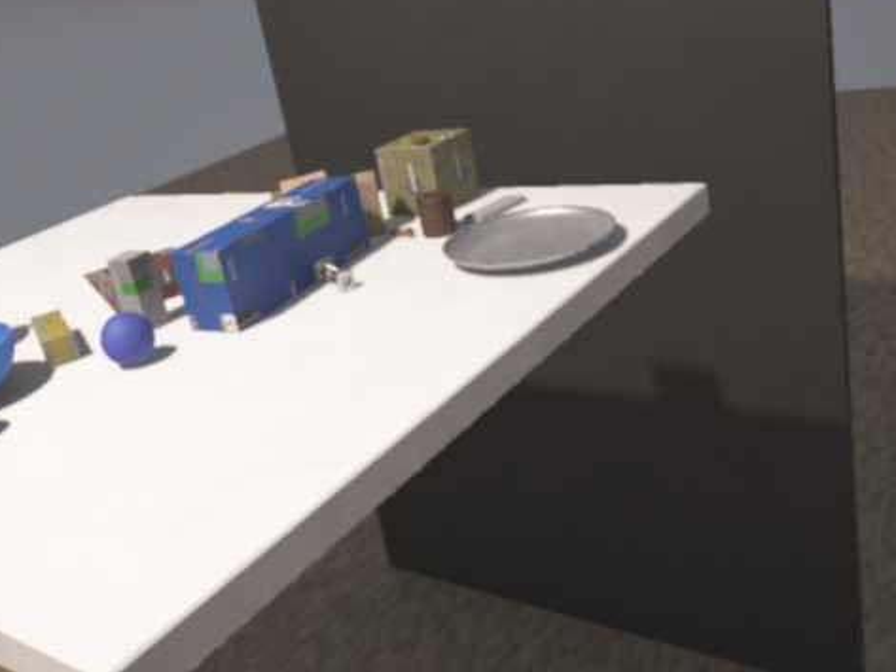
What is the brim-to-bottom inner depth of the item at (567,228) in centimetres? 1 centimetre
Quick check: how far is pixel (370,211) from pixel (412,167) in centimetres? 7 centimetres
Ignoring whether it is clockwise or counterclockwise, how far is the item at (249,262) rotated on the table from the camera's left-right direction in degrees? 61°
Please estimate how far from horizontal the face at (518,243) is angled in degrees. 0°
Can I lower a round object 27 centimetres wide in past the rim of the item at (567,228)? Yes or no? no
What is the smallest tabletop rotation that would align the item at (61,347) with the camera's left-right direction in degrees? 62°
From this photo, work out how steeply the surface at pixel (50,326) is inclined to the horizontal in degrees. 0°
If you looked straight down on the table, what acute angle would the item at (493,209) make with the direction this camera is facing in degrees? 49°
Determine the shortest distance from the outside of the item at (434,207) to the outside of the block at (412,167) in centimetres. 4 centimetres
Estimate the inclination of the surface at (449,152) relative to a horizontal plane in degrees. 89°
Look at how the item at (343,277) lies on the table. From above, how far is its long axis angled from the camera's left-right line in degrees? 60°
